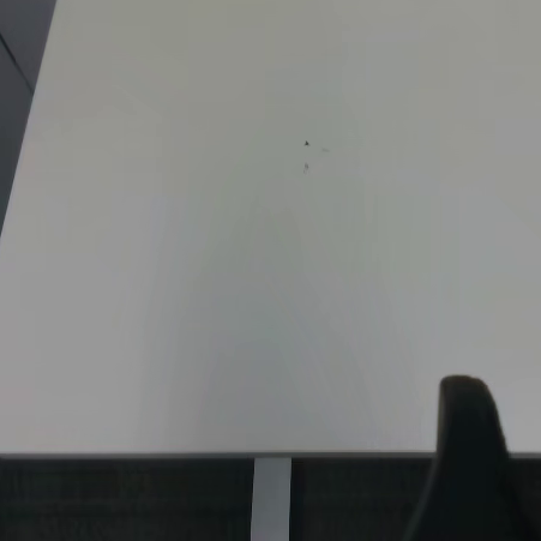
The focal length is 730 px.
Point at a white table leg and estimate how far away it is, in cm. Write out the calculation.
Position in the image: (271, 498)
Edge pixels: (252, 498), (289, 500)
Size in pixels = √((289 − 252)² + (500 − 498)²) = 37 px
Physical size ≈ 6.2 cm
Distance from the camera = focal length × physical size / size in pixels = 730 × 6.2 / 37 = 122.3 cm
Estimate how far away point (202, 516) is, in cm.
124.0
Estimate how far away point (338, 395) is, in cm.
50.6
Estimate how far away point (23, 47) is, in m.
1.17
